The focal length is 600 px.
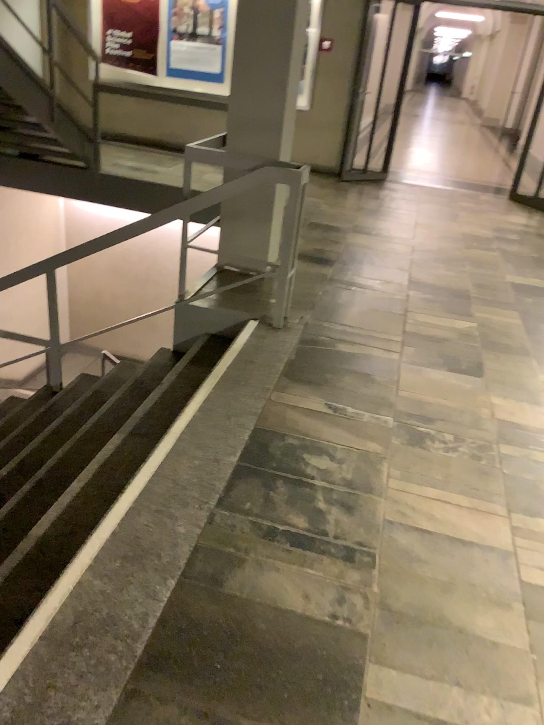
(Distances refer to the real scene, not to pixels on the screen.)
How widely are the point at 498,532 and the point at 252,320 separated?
1882 mm

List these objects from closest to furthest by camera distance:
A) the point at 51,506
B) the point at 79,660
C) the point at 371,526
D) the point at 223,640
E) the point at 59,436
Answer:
the point at 79,660
the point at 223,640
the point at 371,526
the point at 51,506
the point at 59,436

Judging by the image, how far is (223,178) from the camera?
339 cm

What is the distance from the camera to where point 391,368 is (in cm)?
320

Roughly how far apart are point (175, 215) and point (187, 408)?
1319 millimetres

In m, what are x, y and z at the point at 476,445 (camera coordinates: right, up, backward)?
(0.91, -0.40, -2.65)

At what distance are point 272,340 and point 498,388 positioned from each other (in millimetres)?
1235

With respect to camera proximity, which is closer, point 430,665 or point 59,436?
point 430,665

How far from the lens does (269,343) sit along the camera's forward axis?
332 cm

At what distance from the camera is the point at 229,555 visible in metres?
1.91

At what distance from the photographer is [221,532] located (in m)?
1.99

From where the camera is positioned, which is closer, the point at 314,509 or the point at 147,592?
the point at 147,592

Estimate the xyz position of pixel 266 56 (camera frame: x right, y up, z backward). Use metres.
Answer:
(-0.03, 1.85, -3.71)

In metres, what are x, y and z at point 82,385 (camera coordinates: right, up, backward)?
(-1.23, -0.20, -3.89)

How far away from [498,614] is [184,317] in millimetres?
2535

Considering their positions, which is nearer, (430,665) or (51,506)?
(430,665)

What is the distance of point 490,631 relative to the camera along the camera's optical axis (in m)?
1.76

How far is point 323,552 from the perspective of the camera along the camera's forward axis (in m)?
1.97

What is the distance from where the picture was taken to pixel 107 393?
3.51m

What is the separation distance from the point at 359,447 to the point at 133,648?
4.14 feet

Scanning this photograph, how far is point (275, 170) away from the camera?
330cm

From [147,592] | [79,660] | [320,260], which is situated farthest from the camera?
[320,260]

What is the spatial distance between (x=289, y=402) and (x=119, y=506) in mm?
1020
